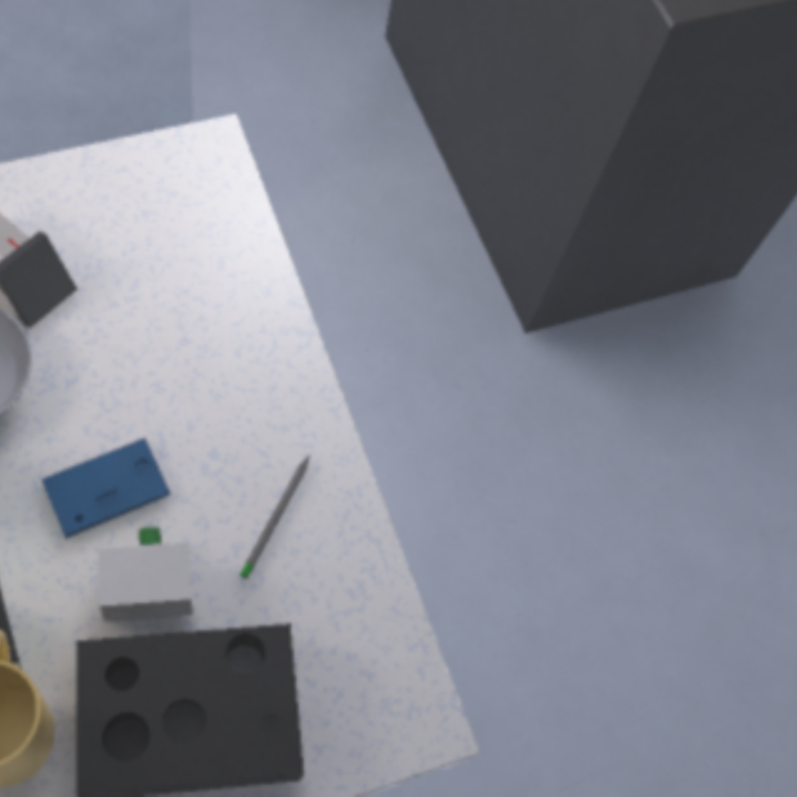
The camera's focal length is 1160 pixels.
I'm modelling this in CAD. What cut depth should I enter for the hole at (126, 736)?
approx. 3.2 centimetres

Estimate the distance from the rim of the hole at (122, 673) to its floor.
approx. 3.6 centimetres

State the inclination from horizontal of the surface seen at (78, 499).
approx. 0°

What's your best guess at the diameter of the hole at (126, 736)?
approx. 4.2 centimetres

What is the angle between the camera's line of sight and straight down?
approx. 27°

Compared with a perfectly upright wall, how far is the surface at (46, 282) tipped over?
approx. 29°

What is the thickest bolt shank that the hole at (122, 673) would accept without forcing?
approx. 3.1 centimetres

